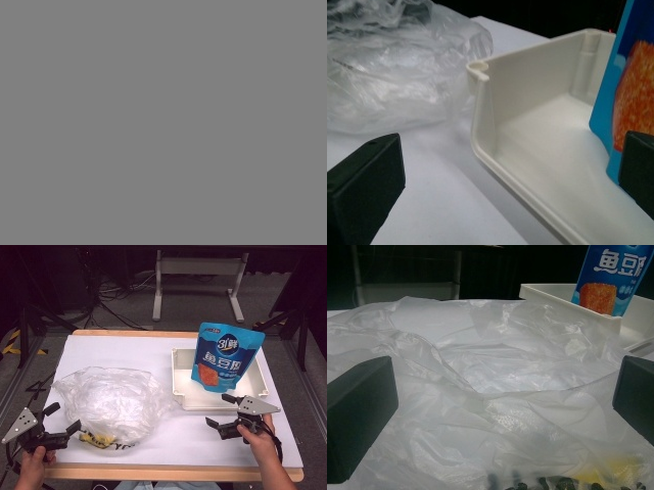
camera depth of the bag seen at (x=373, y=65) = 0.372 meters
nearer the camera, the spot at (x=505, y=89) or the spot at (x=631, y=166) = the spot at (x=631, y=166)
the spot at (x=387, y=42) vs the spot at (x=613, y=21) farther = the spot at (x=613, y=21)
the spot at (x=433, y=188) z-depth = 0.193 meters
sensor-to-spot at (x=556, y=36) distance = 1.644 meters
